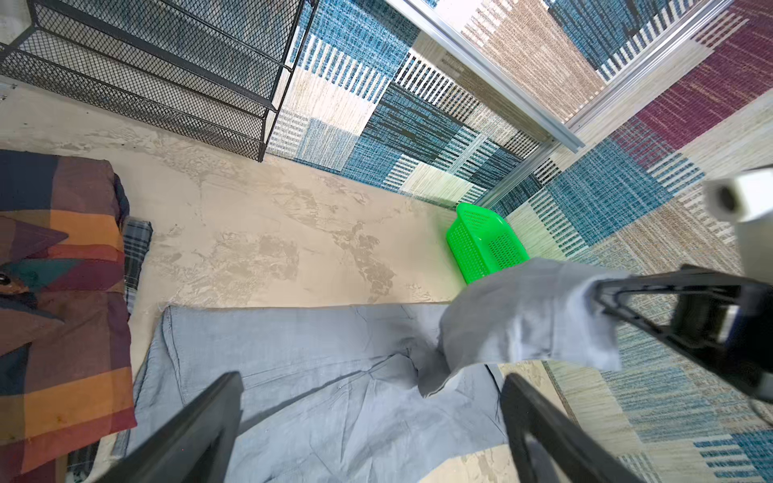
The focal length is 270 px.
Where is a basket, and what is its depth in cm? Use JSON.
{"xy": [489, 234], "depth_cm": 90.0}
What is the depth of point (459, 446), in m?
0.465
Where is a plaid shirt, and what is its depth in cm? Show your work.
Location: (65, 368)
Edge pixels: (68, 157), (68, 452)
Apparent size = 452 − 157 = 295 px
True size ≈ 26.8 cm
Distance from the camera = focal length × true size / apparent size = 270 × 26.8 / 295 = 24.5 cm
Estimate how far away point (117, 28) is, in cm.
40.1
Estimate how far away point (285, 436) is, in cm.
33.8
